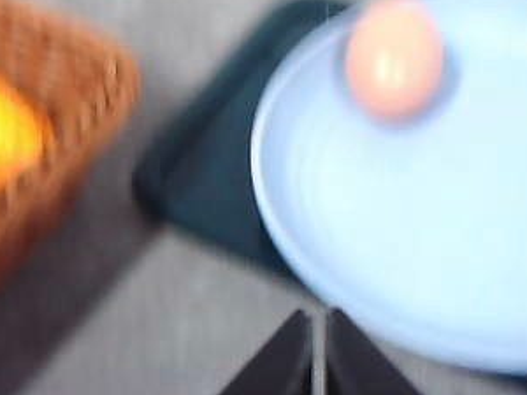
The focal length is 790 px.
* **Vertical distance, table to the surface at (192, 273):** 0.0 centimeters
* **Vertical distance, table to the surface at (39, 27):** 6.1 centimeters
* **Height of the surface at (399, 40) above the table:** 4.6 centimeters
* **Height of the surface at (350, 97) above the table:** 1.8 centimeters
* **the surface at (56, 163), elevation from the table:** 6.1 centimeters
